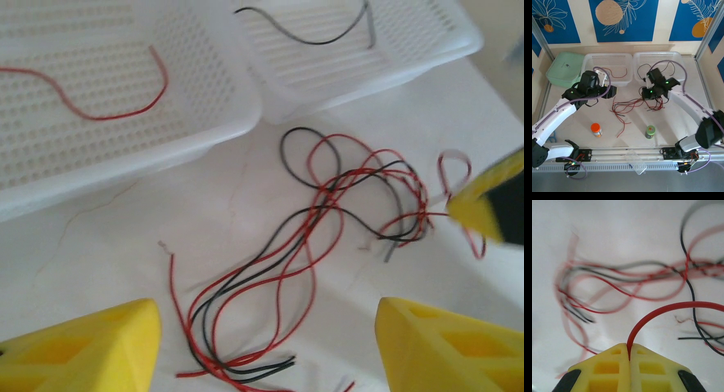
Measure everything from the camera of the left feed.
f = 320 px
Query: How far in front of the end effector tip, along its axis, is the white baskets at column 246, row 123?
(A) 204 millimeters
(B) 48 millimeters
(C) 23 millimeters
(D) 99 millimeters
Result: A
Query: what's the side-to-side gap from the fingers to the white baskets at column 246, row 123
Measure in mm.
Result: 17 millimeters to the left
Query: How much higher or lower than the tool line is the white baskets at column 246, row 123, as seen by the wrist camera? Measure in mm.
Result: 9 millimeters up
